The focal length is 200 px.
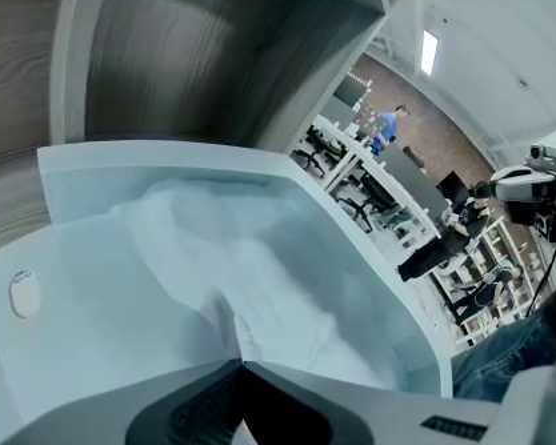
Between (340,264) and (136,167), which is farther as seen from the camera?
(340,264)

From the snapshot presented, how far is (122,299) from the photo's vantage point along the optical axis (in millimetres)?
99

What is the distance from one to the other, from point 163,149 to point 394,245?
3.645 metres

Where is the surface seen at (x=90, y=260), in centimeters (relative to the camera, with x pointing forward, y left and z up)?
(8.8, 11.1, -1.8)

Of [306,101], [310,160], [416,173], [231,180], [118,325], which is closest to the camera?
[118,325]

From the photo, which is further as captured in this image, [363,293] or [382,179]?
[382,179]

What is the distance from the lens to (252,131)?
0.309 m

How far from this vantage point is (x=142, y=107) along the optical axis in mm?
207

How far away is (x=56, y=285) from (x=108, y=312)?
0.115 feet

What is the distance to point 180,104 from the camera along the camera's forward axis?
0.246m

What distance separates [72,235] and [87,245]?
13 millimetres

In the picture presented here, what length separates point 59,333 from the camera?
0.055m

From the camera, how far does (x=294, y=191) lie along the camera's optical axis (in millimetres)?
201

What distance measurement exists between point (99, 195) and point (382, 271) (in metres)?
0.228

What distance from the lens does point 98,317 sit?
7.2 cm

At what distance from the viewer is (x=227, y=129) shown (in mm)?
327

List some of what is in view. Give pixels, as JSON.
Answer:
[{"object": "paper", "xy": [263, 276]}]

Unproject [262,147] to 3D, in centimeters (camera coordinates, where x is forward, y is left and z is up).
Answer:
(30.9, 2.2, 11.6)
